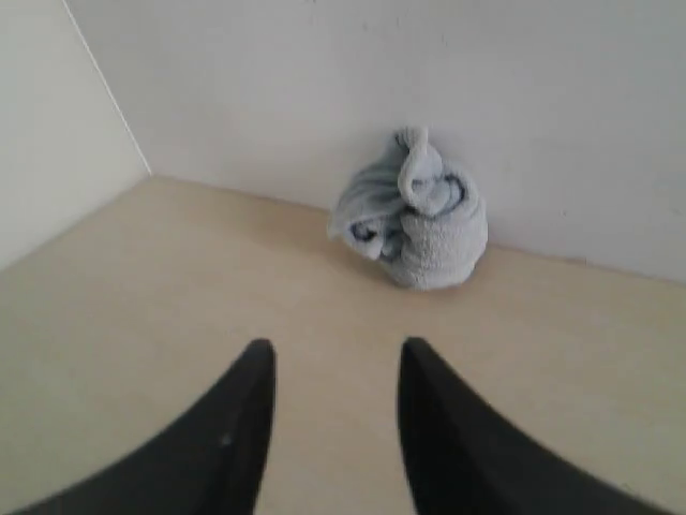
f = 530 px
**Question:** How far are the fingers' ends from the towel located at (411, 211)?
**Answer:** Roughly 44.5 centimetres.

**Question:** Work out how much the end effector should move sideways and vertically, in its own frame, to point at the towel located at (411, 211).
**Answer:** 7.9 centimetres right; 9.8 centimetres down.

